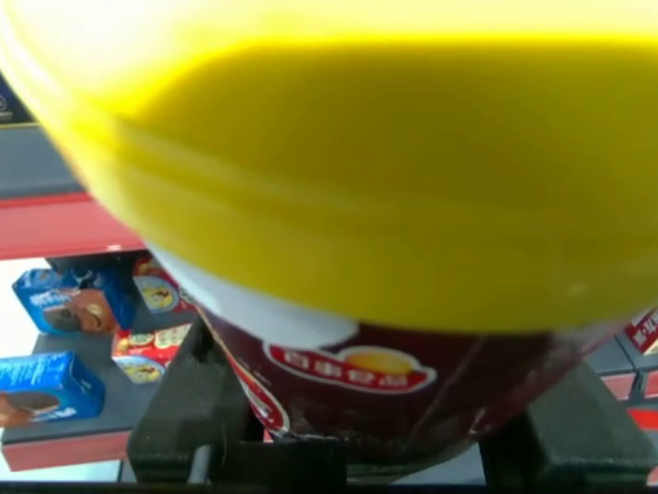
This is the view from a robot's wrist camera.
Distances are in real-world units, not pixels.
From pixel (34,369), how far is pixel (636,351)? about 79.9 centimeters
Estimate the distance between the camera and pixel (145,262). about 62.1 centimeters
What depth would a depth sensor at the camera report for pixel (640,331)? about 64.1 centimeters
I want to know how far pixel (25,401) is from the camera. about 52.3 centimeters
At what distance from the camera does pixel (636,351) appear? about 65.2 centimeters
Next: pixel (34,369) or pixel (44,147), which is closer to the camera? pixel (44,147)
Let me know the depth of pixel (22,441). about 55.2 centimeters
